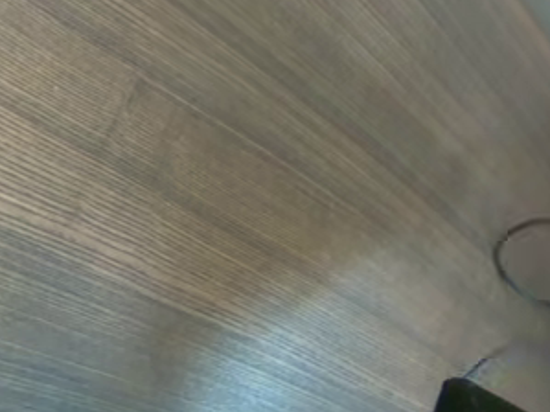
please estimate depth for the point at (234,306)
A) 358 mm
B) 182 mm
A) 358 mm
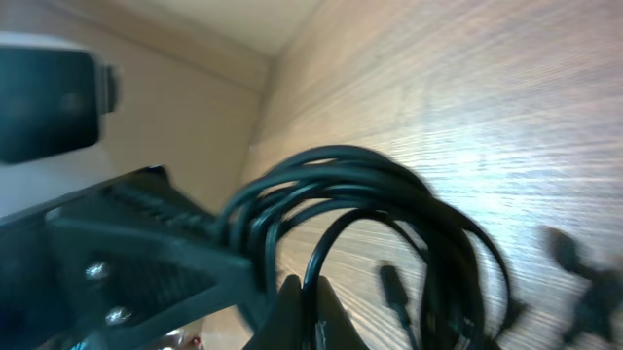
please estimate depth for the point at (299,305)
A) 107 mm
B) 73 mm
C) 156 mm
B) 73 mm
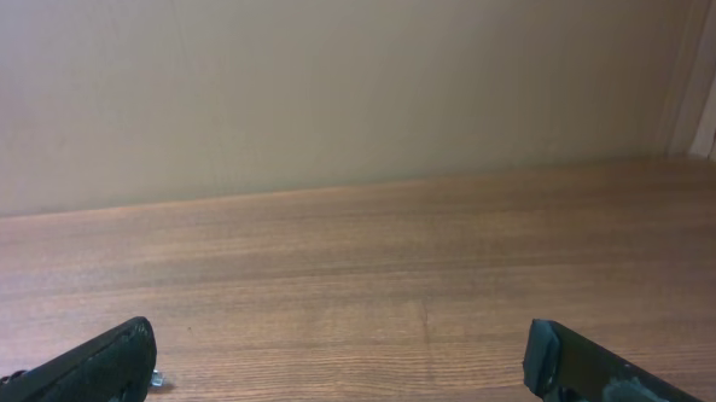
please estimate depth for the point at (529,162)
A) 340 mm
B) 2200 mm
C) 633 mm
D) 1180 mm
C) 633 mm
